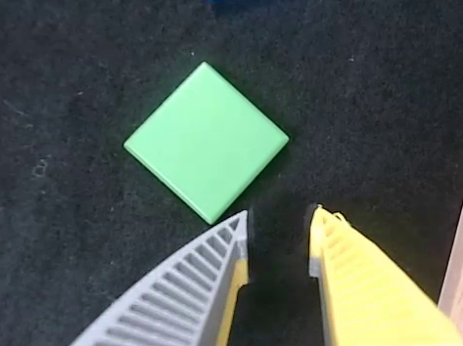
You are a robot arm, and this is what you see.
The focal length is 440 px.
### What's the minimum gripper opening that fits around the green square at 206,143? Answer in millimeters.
34 mm

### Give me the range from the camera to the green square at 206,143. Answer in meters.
0.130 m

